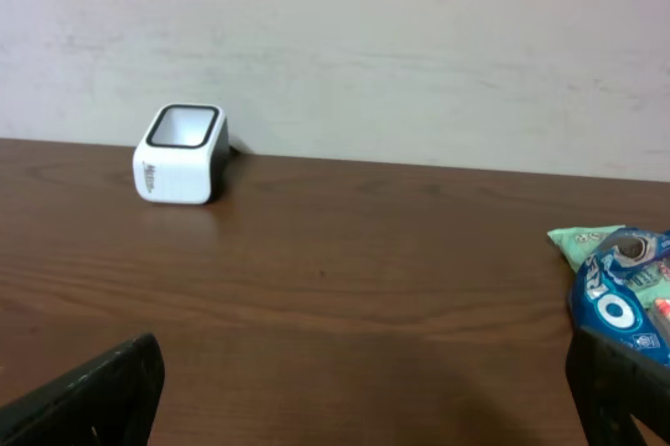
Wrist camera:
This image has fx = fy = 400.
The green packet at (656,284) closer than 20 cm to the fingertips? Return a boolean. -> false
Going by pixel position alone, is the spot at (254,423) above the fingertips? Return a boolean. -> false
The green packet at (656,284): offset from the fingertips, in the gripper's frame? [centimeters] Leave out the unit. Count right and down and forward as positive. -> (26.1, 12.4, 22.5)
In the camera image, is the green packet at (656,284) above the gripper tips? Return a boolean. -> true
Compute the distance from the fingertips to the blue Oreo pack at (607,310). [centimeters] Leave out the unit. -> 29.3
